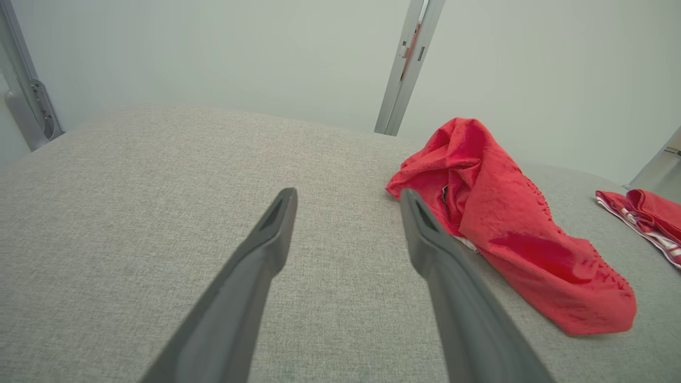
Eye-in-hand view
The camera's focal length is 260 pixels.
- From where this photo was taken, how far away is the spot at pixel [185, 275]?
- 19.3 cm.
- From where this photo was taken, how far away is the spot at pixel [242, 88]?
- 71.7 cm.
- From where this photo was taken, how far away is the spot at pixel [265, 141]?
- 36.4 cm.
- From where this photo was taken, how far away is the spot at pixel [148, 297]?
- 17.7 cm.
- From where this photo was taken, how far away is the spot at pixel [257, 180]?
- 29.1 cm.
